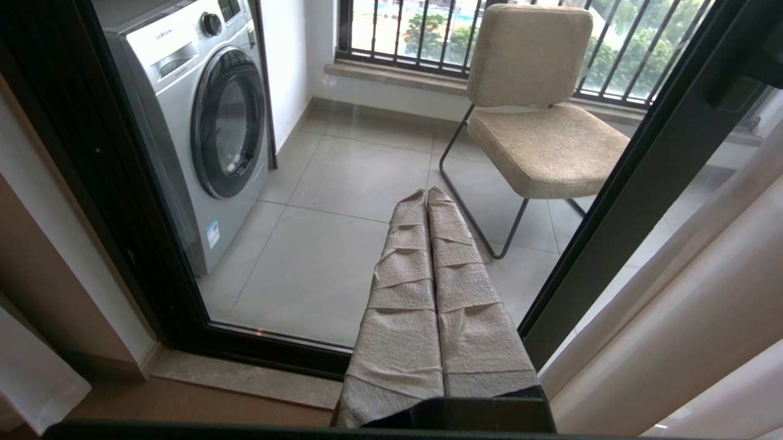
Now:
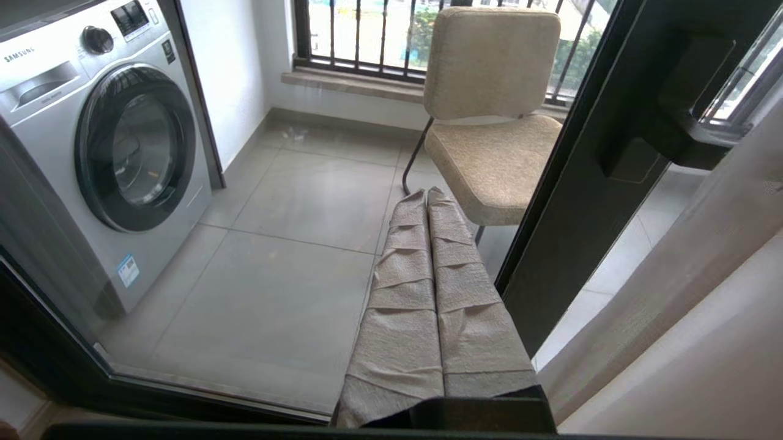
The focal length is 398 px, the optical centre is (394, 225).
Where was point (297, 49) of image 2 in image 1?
[339, 43]
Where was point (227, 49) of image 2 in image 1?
[286, 39]
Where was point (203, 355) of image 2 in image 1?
[279, 311]
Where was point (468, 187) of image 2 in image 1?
[516, 164]
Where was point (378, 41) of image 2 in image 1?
[417, 37]
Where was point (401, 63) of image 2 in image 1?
[437, 58]
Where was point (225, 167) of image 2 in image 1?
[278, 149]
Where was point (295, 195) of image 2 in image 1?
[343, 176]
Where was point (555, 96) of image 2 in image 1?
[579, 90]
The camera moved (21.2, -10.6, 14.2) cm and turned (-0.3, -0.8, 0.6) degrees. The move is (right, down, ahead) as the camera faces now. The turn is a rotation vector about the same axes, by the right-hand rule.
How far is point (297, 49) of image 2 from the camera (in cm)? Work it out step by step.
Same point in image 1: (339, 43)
Lens distortion: small
With the camera's turn undone = (339, 43) rotated by (0.3, 0.8, -0.6) degrees = (343, 41)
Shift in x = 343 - 297 = 46 px
Pixels from centre = 343 - 394 = -51 px
Depth = (focal length * move right - pixels from centre * move ahead) / shift = (398 * 21.2 - (-51) * 14.2) / 46 = (8437.6 - (-724.2)) / 46 = 9161.8 / 46 = 199.2 cm
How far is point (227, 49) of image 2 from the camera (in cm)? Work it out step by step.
Same point in image 1: (286, 39)
Lens distortion: small
With the camera's turn undone = (286, 39) rotated by (0.3, 0.8, -0.6) degrees = (290, 38)
Shift in x = 290 - 227 = 63 px
Pixels from centre = 290 - 394 = -104 px
Depth = (focal length * move right - pixels from centre * move ahead) / shift = (398 * 21.2 - (-104) * 14.2) / 63 = (8437.6 - (-1476.8)) / 63 = 9914.4 / 63 = 157.4 cm
